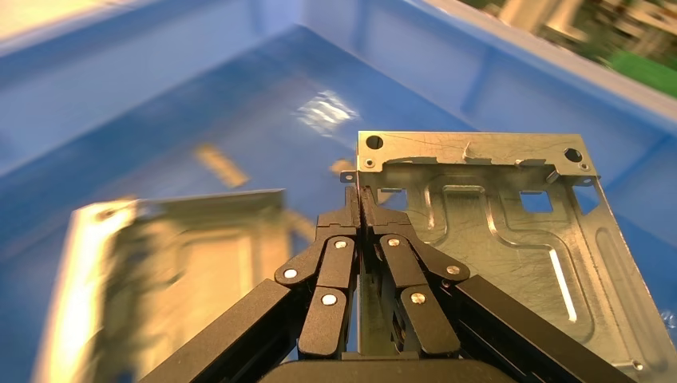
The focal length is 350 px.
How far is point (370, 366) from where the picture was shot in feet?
0.22

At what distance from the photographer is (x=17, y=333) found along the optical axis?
0.593 feet
